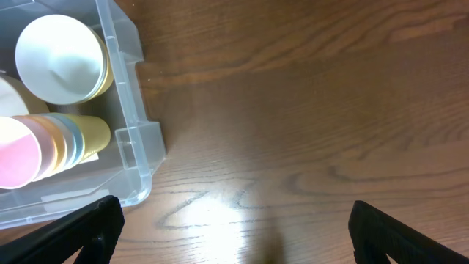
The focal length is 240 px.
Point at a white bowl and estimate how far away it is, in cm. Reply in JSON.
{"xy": [59, 55], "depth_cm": 34.2}
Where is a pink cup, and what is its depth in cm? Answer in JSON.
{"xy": [20, 147], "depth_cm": 24.2}
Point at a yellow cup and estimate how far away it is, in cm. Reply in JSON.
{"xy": [93, 127], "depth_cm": 34.6}
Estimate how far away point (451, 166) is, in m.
0.40
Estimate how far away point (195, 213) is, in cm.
41.8
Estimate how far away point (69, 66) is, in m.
0.36
